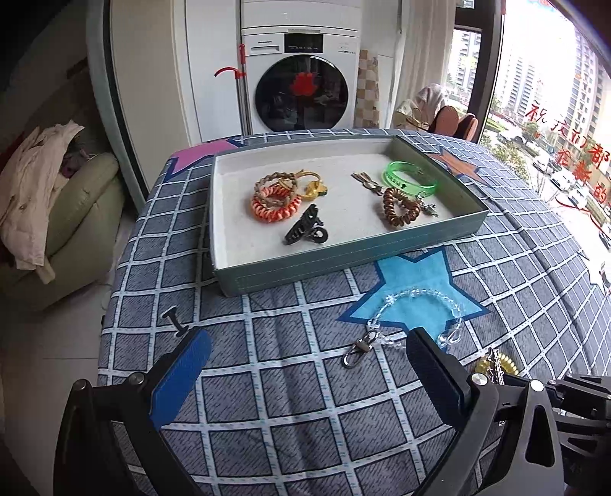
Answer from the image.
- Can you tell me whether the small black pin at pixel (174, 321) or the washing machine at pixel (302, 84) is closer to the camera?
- The small black pin
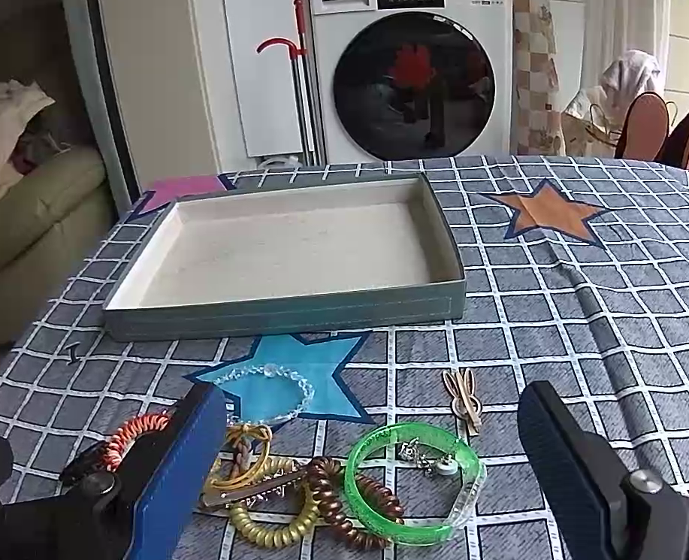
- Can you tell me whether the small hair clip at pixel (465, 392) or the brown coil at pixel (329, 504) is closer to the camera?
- The brown coil
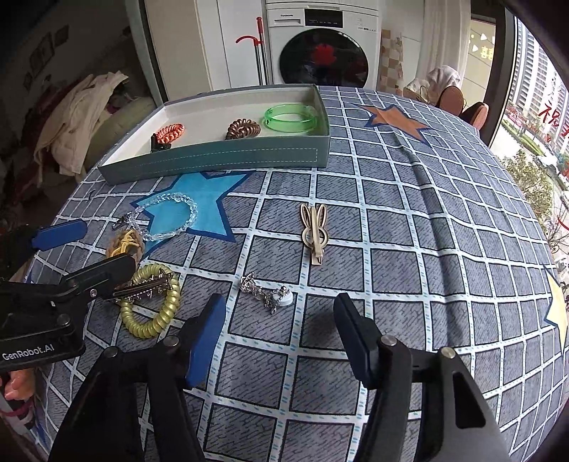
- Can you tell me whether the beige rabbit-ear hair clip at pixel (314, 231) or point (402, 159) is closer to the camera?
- The beige rabbit-ear hair clip at pixel (314, 231)
